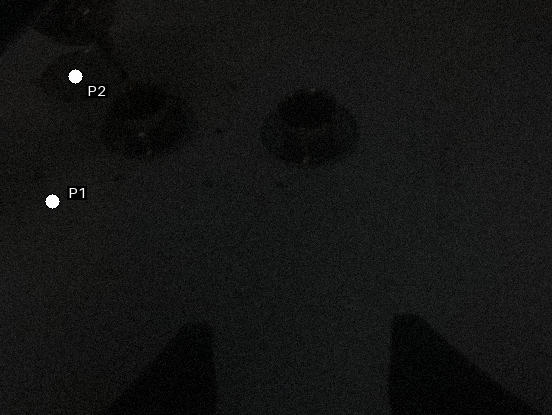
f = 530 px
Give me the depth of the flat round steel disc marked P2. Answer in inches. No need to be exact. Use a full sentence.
From the viewpoint of this photo, the flat round steel disc marked P2 is 24 inches away.
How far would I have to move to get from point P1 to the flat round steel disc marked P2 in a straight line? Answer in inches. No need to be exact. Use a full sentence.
As the crow flies, point P1 to the flat round steel disc marked P2 is 7 inches.
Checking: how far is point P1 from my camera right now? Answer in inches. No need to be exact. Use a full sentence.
Along the camera's viewing axis, point P1 is 20 inches out.
